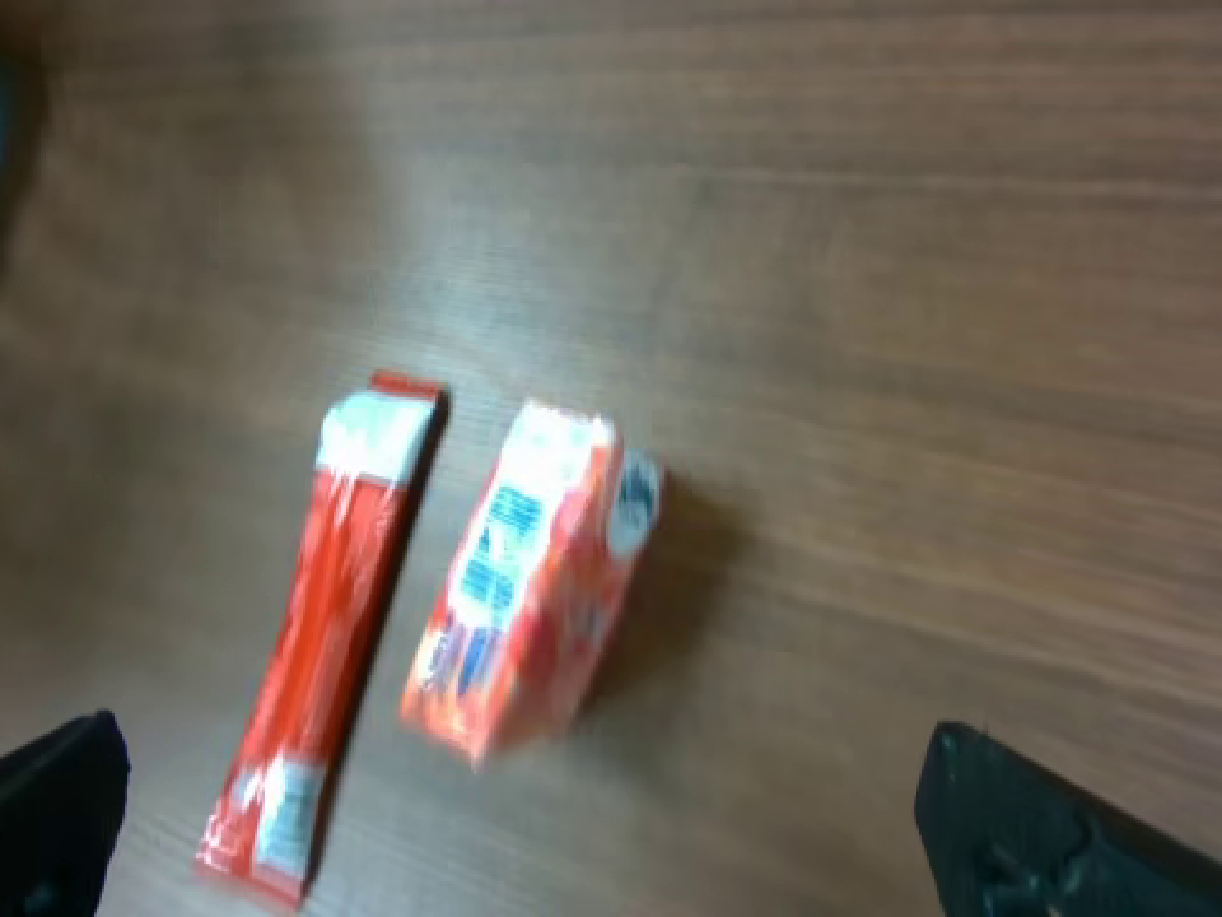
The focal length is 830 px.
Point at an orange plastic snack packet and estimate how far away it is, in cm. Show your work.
Position in the image: (520, 625)
Edges: (467, 754), (606, 420)
Apparent span = √((606 − 467)² + (754 − 420)²) = 362 px
Actual span ≈ 7.2 cm
Depth = focal length × actual span / apparent span = 830 × 7.2 / 362 = 16.5 cm
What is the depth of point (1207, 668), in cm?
16.5
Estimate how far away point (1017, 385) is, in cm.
18.8
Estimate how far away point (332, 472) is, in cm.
23.8
